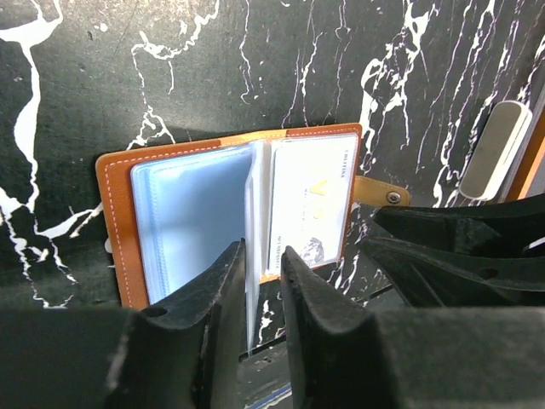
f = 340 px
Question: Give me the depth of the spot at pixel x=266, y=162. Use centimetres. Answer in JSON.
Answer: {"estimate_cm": 18.2}

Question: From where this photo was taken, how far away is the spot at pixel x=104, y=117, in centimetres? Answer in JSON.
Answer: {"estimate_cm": 13.5}

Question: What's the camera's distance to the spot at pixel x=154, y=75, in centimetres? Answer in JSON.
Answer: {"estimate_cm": 14.0}

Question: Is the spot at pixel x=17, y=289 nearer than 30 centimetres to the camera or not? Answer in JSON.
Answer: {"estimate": true}

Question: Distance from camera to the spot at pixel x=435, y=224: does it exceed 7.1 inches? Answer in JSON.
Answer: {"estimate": true}

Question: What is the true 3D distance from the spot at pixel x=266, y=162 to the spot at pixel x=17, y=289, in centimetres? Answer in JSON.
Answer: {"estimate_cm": 12.9}

